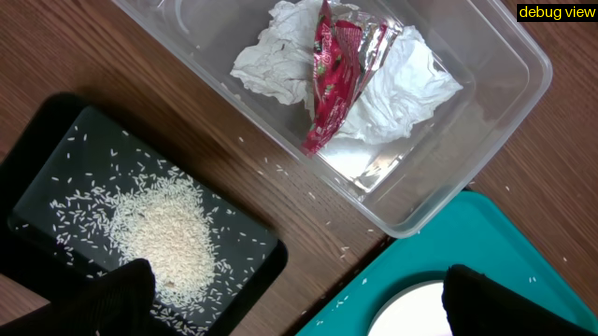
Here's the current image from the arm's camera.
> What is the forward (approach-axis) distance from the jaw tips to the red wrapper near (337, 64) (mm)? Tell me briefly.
Approximately 214 mm.
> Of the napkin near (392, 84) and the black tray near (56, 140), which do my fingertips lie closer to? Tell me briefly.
The nearer one: the napkin.
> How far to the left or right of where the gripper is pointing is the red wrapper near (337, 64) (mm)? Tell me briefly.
34 mm to the right, approximately.
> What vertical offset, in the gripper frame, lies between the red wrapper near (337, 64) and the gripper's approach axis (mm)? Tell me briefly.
Roughly 36 mm up.
